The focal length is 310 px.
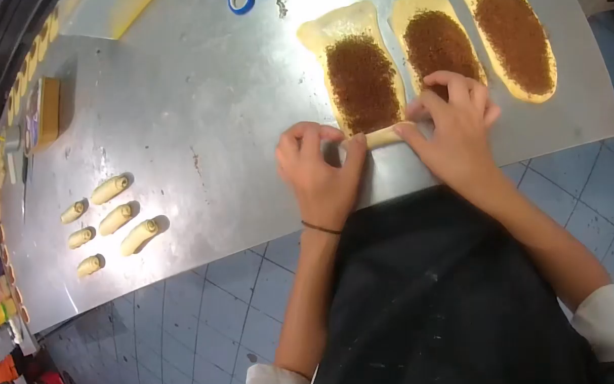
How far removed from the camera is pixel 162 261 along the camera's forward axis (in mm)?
514

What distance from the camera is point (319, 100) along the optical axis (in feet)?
1.28

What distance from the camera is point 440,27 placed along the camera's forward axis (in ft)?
1.06

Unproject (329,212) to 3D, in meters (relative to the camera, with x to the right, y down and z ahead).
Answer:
(0.024, 0.022, 0.336)

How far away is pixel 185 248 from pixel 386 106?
377 mm

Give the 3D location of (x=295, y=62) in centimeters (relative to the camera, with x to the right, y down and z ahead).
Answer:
(-2.2, -17.4, 39.8)

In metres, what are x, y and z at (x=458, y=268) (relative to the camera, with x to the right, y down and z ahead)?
(0.144, 0.072, 0.268)

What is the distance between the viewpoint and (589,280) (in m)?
0.24

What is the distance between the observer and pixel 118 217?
52.0 centimetres

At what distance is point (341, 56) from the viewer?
1.221 ft

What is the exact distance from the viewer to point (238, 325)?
160.1cm

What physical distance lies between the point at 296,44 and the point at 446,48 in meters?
0.20

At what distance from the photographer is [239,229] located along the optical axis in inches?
17.65

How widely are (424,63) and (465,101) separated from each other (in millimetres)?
85

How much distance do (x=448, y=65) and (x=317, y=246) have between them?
0.864 ft

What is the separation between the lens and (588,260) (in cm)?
24.2

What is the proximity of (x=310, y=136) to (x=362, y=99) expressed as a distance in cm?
8.2
